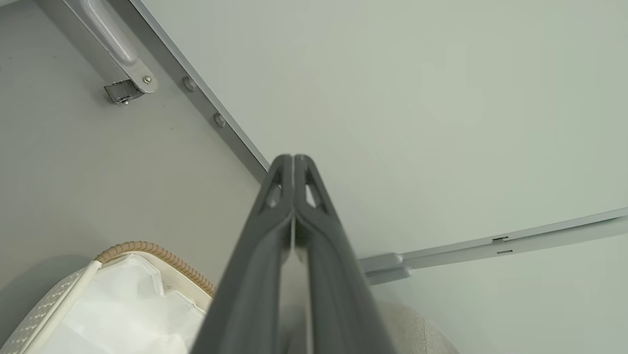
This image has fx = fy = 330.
> What's the distance from my viewpoint to pixel (626, 98)?
(A) 54.8 cm
(B) 32.4 cm
(C) 19.1 cm
(D) 11.3 cm
A
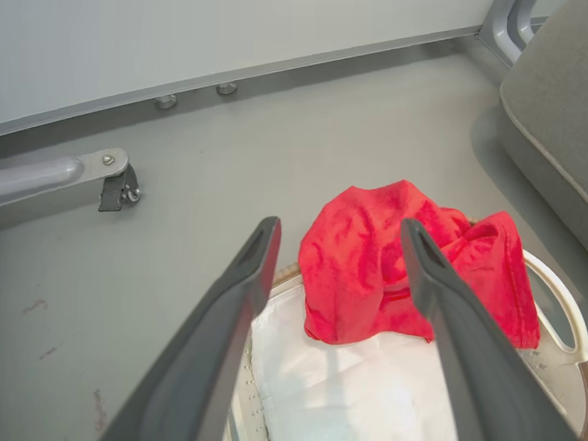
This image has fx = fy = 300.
> What's the distance from my viewpoint to pixel (139, 290)?
(A) 14.8 cm
(B) 72.4 cm
(C) 25.1 cm
(D) 42.6 cm
D
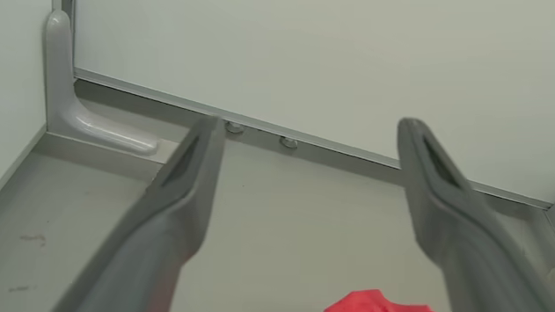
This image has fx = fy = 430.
> What's the distance from my viewpoint to pixel (137, 148)?
(A) 31.9 cm
(B) 123.1 cm
(C) 241.7 cm
(D) 62.7 cm
D
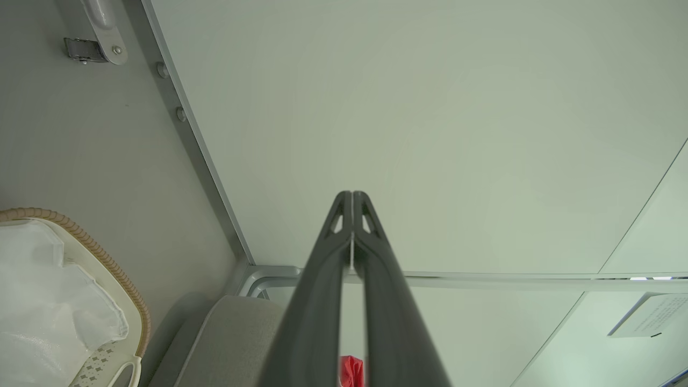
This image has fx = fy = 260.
> What's the distance from my viewpoint to pixel (339, 131)?
(A) 60.5 cm
(B) 34.2 cm
A
